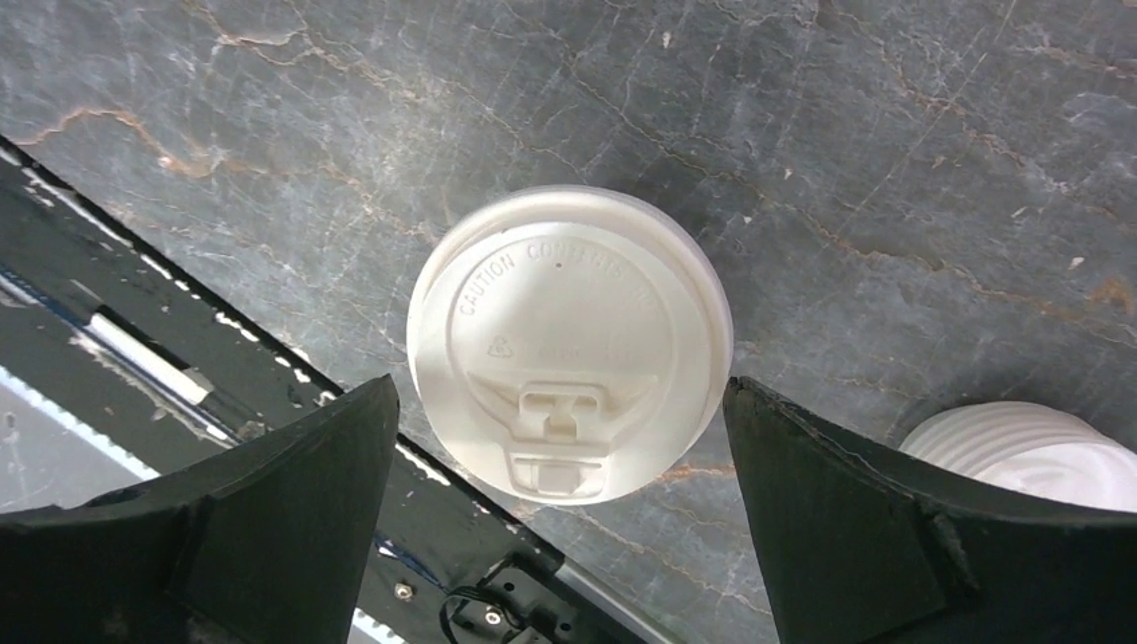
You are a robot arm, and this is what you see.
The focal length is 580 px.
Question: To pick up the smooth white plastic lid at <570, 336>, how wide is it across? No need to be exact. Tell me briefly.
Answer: Maybe 84 mm.

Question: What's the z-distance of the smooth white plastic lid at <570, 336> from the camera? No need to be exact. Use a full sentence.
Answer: The camera is 145 mm from the smooth white plastic lid at <570, 336>.

